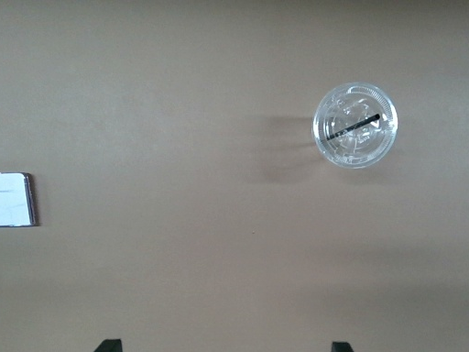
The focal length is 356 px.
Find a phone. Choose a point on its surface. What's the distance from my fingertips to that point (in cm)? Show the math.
Where the fingertips would meet: at (230, 350), depth ≈ 16.4 cm
Phone: at (6, 200), depth ≈ 56.1 cm
Forward = object depth − fingertip depth = 56.1 − 16.4 = 39.7 cm
Right of the fingertips ≈ -38.4 cm
Down from the fingertips ≈ -9.3 cm
Total distance = √(forward² + right² + down²) = √(39.7² + (-38.4)² + (-9.3)²) = 56.0 cm
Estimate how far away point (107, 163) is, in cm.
56.6
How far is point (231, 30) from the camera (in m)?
0.53
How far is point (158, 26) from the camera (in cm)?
53.2
